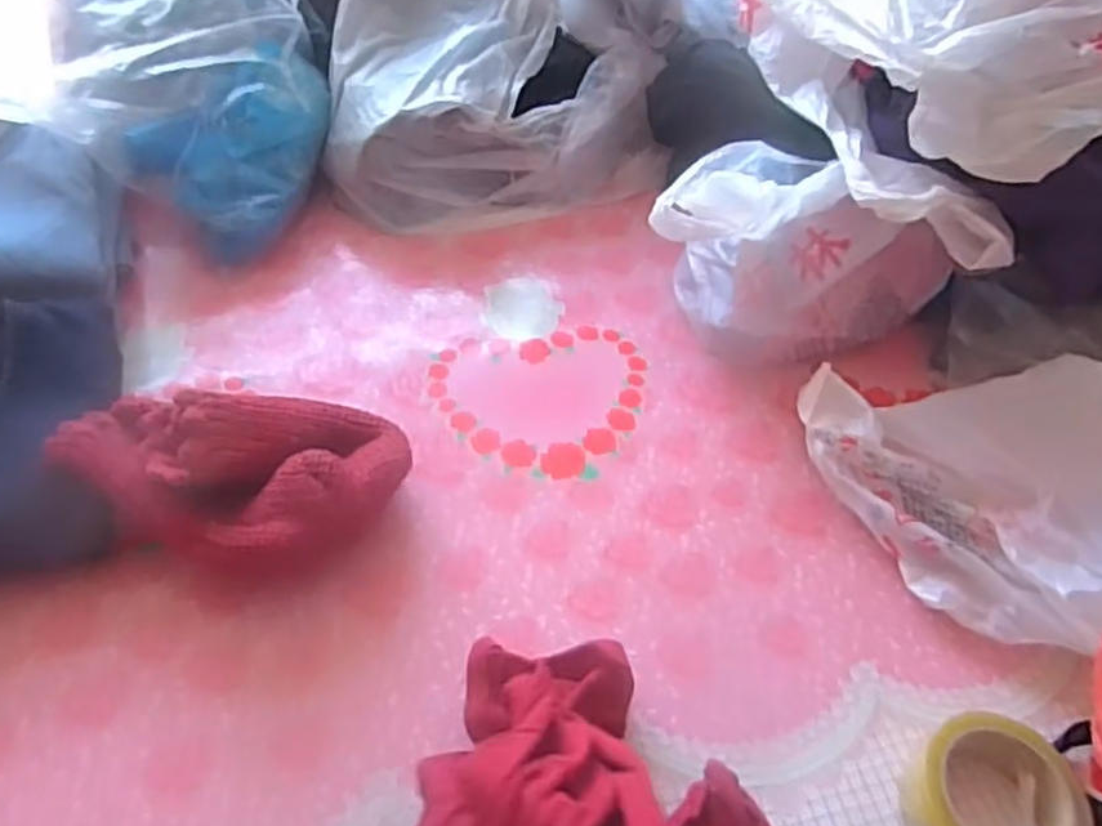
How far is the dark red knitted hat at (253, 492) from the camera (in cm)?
64.5
